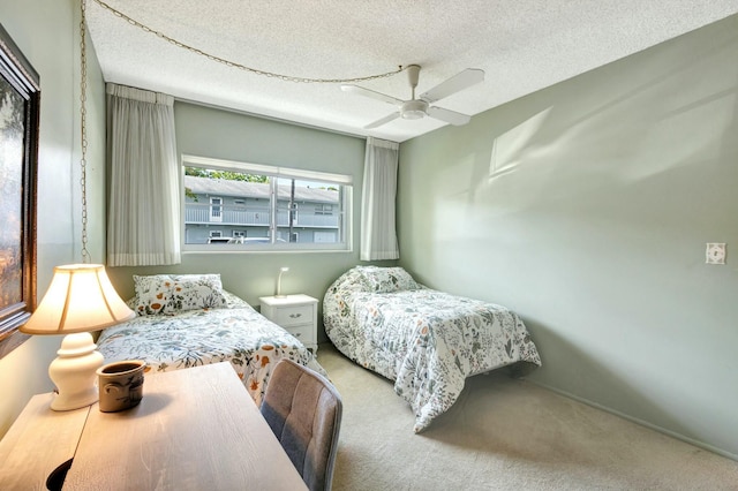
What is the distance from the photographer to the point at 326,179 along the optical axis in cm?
405

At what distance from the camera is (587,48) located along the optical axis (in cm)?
231

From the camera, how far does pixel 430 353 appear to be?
7.97ft

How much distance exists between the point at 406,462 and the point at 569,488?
0.82m

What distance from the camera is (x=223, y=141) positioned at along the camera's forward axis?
3.42 m

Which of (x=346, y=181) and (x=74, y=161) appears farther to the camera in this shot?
(x=346, y=181)

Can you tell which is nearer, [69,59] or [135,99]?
[69,59]

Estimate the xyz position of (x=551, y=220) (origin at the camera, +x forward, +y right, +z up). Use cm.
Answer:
(288, 149, 20)

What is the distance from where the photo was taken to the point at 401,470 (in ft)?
6.18

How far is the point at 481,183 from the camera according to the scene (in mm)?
3445

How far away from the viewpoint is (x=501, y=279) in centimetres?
326

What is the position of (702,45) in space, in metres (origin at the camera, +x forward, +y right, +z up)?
(2.11, 1.99, 1.19)

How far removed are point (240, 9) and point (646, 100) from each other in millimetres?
2604

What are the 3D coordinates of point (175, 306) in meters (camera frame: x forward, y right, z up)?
(2.77, -1.51, -0.47)

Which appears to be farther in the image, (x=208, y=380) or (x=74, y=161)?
(x=74, y=161)

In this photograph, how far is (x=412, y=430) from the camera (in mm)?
2270

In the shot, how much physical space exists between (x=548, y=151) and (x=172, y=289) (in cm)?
323

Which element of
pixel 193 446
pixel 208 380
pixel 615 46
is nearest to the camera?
pixel 193 446

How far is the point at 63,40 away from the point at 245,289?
93.8 inches

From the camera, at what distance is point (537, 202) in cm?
297

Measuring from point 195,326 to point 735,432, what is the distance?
3.30 meters

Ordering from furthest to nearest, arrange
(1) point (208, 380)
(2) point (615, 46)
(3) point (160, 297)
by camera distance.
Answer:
(3) point (160, 297)
(2) point (615, 46)
(1) point (208, 380)

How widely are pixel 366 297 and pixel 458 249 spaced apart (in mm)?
1106
